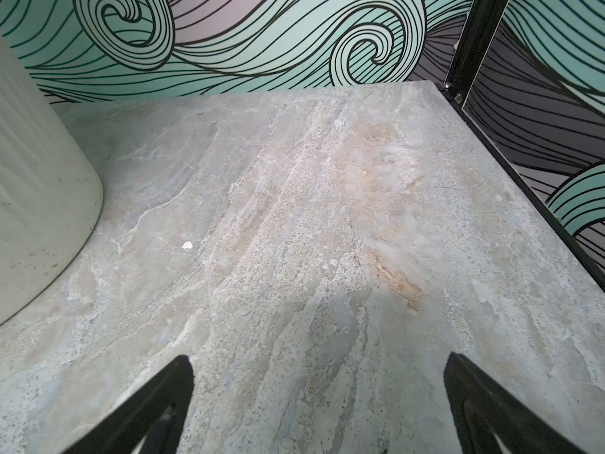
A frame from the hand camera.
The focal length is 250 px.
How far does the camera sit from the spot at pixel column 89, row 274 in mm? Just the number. 209
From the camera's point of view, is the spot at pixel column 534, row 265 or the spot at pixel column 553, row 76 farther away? spot at pixel column 553, row 76
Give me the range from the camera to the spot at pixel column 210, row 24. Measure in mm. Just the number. 346
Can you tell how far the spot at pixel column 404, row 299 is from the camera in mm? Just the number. 181
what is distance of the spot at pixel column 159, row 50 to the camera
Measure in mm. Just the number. 364
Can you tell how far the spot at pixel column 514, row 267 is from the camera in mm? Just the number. 191
